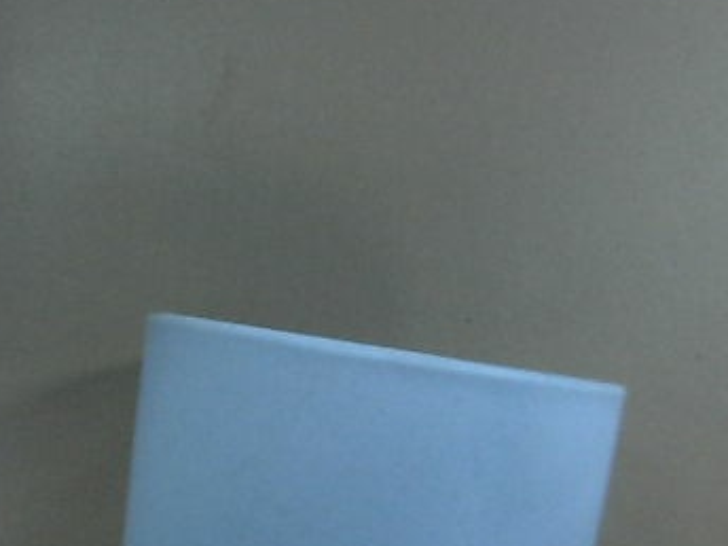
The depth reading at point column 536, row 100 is twenty-three centimetres.
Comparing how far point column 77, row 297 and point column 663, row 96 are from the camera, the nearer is point column 77, row 297.
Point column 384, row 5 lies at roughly twenty-two centimetres from the camera.
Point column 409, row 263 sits twenty-two centimetres from the camera.
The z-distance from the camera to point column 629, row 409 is twenty-two centimetres.
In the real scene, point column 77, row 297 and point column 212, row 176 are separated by four centimetres, point to point.
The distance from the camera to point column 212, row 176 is twenty-one centimetres.
